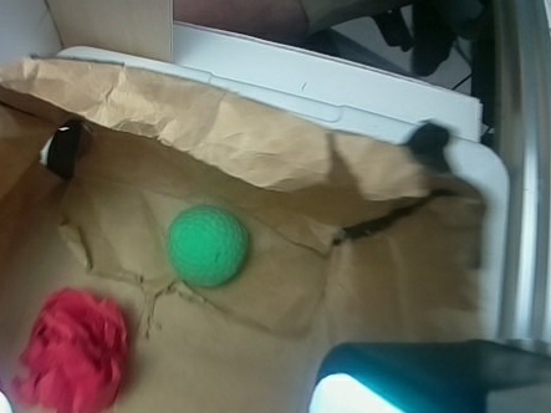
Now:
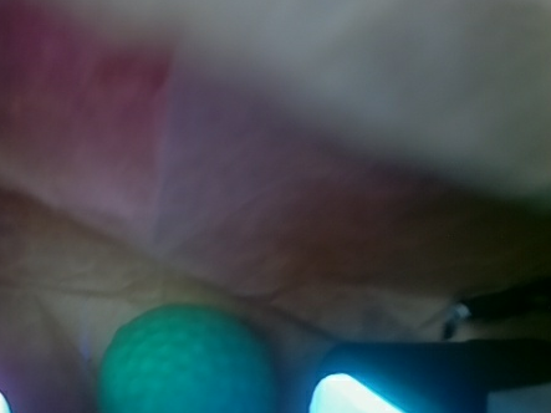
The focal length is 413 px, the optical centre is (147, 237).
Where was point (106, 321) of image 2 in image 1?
[173, 209]
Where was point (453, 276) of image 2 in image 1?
[332, 214]
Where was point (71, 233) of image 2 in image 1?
[164, 162]
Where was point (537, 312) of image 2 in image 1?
[367, 238]
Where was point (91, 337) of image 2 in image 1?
[164, 216]
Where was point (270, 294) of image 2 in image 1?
[254, 208]
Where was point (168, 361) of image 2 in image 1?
[200, 226]
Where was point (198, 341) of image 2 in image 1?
[214, 220]
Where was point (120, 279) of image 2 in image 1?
[183, 189]
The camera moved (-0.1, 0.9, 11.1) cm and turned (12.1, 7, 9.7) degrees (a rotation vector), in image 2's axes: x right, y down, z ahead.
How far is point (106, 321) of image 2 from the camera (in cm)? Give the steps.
Same point in image 1: (173, 209)
Lens distortion: small
Without the rotation = (173, 209) rotated by (-12.1, -7, -9.7) degrees = (125, 297)
Parallax in y = 297 − 321 = -24 px
Pixels from centre = 297 − 237 = 60 px
Depth = (focal length × move down − pixels from centre × move ahead) / parallax = (413 × 0.9 − 60 × 11.1) / (-24) = (371.7 − 666) / (-24) = -294.3 / (-24) = 12.3 cm
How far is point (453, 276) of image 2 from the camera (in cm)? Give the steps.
Same point in image 1: (332, 214)
Lens distortion: too large to triangulate
Depth by eye ≈ 7.8 cm
